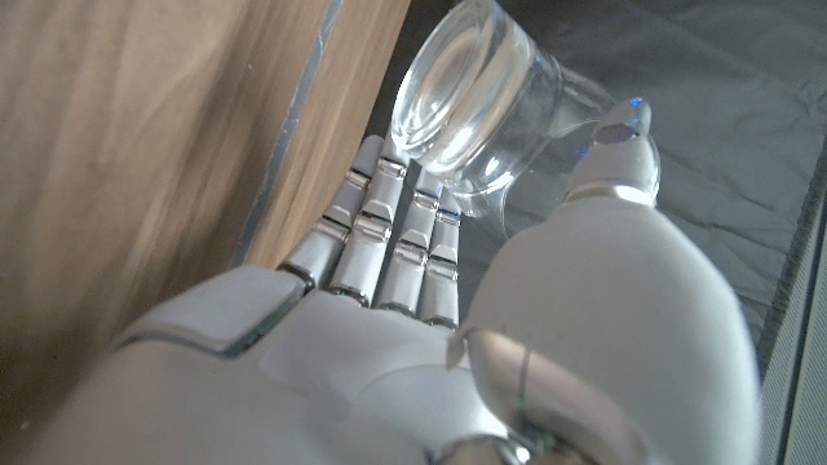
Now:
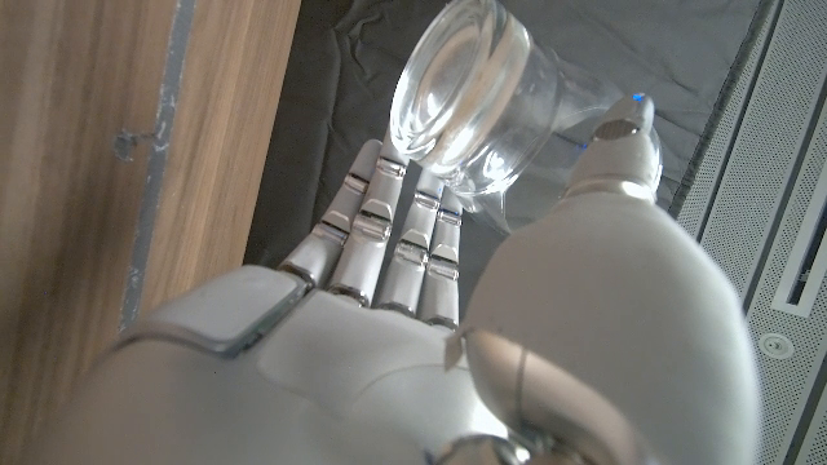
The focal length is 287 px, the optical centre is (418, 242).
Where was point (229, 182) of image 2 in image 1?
hidden
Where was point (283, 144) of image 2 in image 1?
hidden
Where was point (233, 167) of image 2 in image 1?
hidden
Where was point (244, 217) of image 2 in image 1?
hidden
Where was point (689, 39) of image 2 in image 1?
[753, 157]
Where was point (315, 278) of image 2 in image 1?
on the gripper
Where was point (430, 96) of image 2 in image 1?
moved
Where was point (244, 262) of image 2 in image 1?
hidden
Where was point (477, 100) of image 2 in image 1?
moved
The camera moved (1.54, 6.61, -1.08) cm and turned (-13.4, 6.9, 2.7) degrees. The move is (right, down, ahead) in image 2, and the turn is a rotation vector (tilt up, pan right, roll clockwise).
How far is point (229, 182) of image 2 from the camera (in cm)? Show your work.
In image 1: hidden, so can't triangulate
Depth ≈ 30.3 cm
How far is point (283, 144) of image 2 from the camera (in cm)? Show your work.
In image 1: hidden, so can't triangulate
Depth ≈ 42.1 cm
